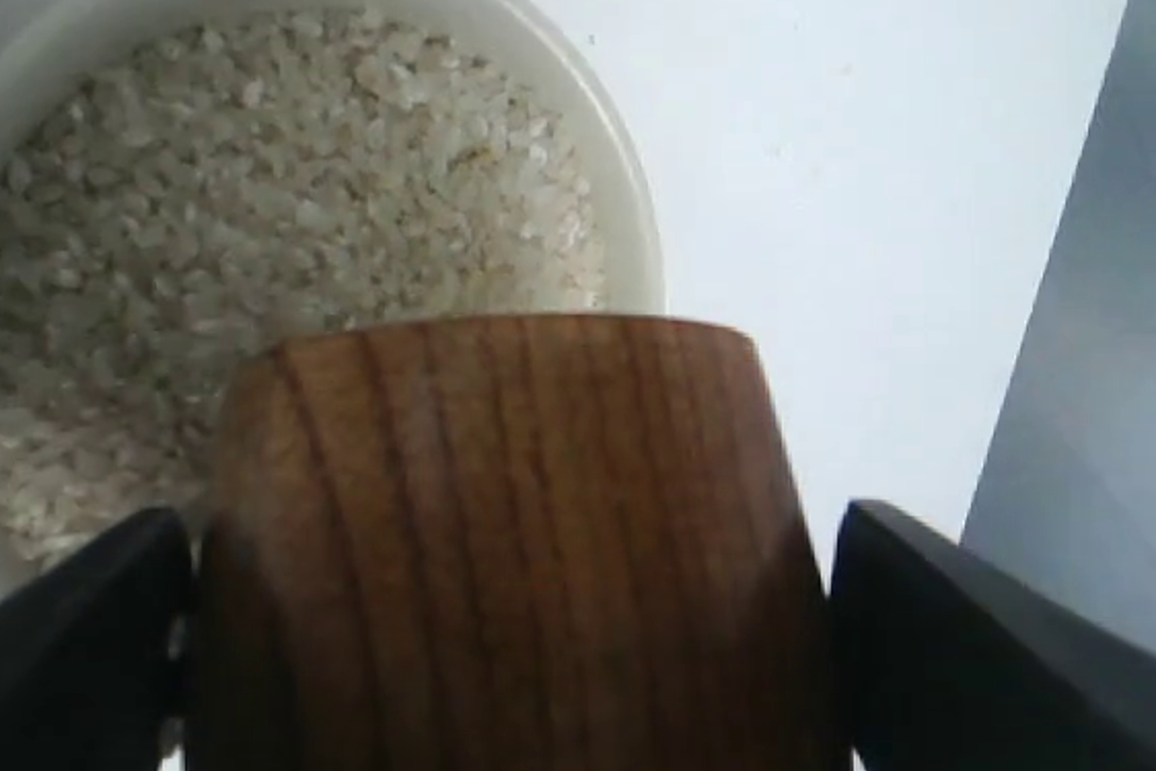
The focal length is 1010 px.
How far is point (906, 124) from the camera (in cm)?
30.3
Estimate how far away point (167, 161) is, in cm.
15.0
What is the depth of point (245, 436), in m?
0.097
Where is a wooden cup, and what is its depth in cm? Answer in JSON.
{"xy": [513, 644], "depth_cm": 8.2}
